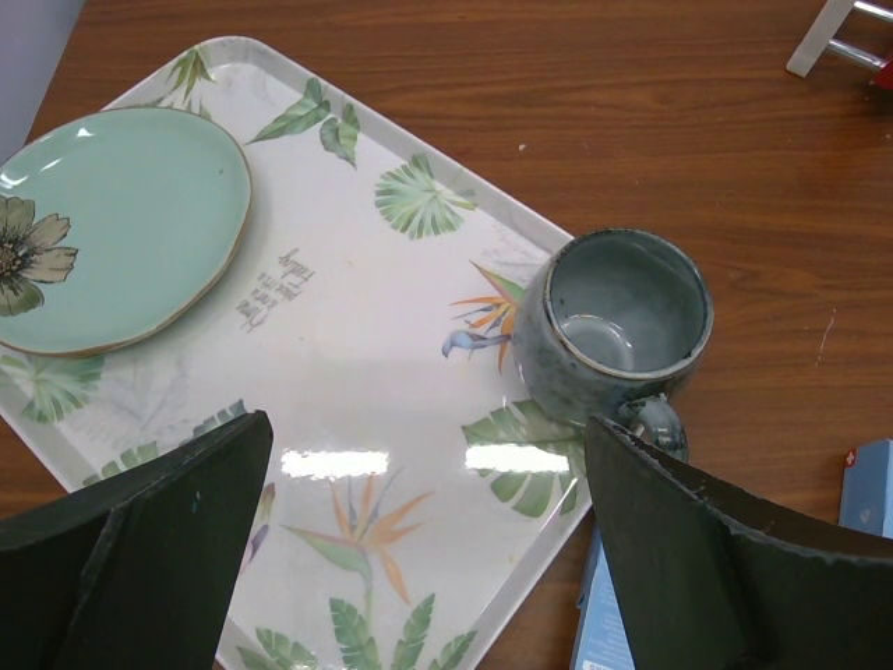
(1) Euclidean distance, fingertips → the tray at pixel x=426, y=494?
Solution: About 16.6 centimeters.
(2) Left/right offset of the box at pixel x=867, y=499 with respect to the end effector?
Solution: Right: 22.2 centimeters.
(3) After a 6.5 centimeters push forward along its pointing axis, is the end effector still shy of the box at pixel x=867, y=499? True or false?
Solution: False.
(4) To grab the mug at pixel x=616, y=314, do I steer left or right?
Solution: Right.
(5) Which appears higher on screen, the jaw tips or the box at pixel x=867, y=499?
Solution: The jaw tips.
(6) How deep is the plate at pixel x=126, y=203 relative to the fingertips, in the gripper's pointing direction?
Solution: About 24.5 centimeters.
